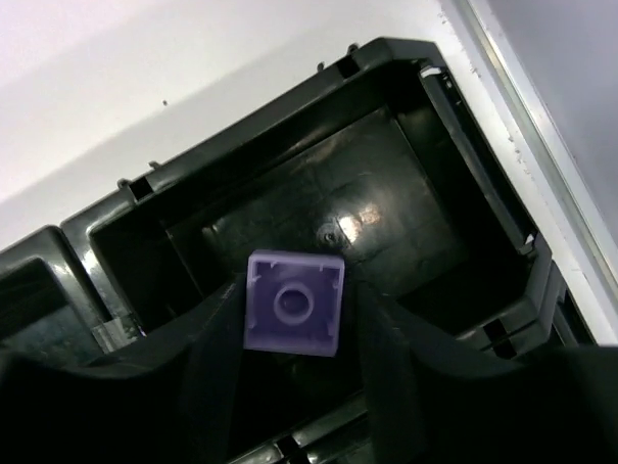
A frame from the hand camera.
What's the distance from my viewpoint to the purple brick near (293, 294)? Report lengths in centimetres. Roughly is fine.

14

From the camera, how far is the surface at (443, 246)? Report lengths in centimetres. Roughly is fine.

23

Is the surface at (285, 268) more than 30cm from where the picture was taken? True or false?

false

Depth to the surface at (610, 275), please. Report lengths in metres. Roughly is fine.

0.25

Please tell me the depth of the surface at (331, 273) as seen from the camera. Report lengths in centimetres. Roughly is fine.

14

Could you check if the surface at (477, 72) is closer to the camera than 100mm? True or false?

false

